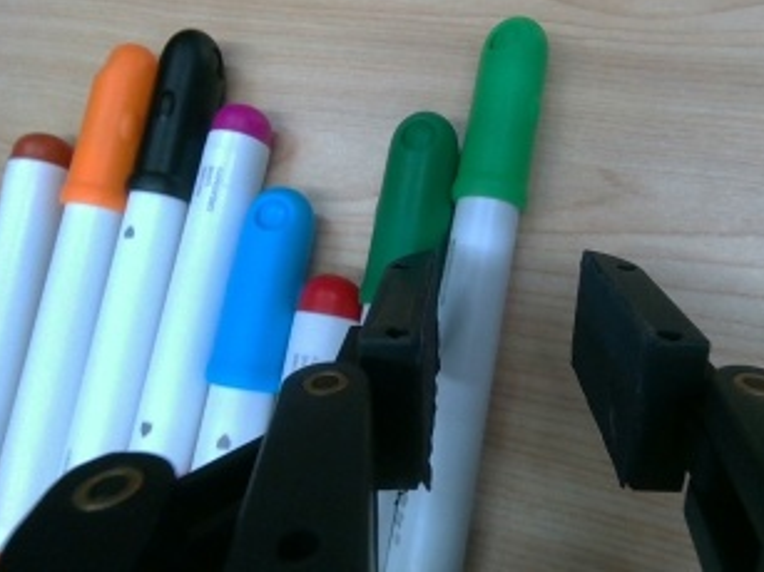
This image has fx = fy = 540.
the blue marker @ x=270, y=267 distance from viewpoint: 12 cm
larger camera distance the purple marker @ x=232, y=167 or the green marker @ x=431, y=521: the purple marker
